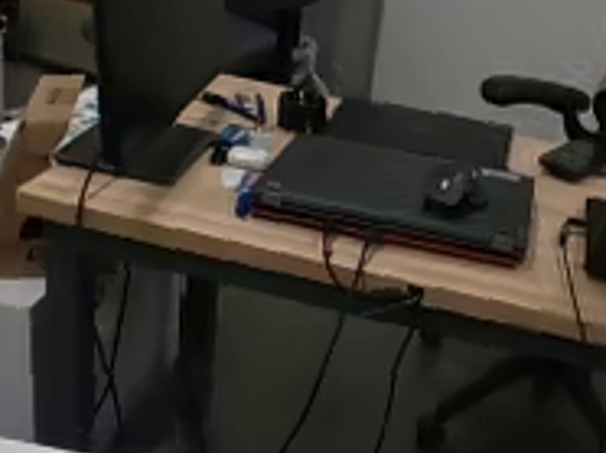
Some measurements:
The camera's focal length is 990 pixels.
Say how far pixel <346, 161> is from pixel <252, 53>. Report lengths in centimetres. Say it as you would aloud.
one hundred twenty-nine centimetres
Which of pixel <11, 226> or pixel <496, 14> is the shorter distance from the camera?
pixel <11, 226>
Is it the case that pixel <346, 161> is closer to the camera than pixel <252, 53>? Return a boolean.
true
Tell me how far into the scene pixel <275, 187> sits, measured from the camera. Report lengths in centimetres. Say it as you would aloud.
one hundred twenty-eight centimetres
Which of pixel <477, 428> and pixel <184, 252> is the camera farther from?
pixel <477, 428>
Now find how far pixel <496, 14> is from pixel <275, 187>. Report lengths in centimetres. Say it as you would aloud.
two hundred one centimetres
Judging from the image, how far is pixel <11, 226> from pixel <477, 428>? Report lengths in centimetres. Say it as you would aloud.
one hundred seventeen centimetres
